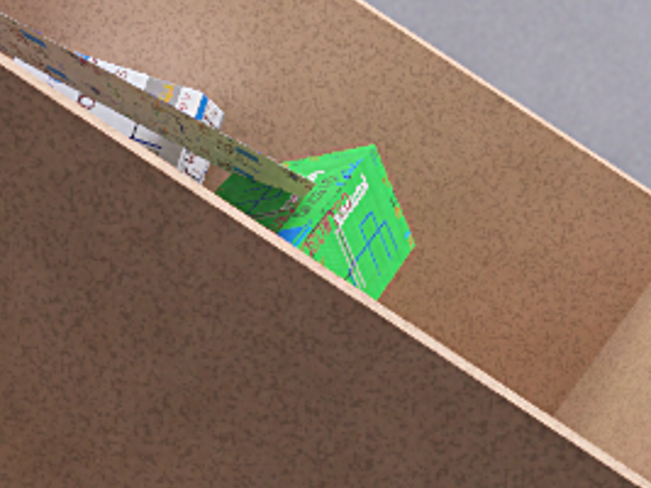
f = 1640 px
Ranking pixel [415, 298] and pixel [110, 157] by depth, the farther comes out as pixel [415, 298].
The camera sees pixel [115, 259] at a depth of 65 centimetres.
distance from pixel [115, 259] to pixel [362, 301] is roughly 10 centimetres
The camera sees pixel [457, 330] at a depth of 104 centimetres.
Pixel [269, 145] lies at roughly 104 centimetres from the camera.
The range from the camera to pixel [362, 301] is 63 centimetres.
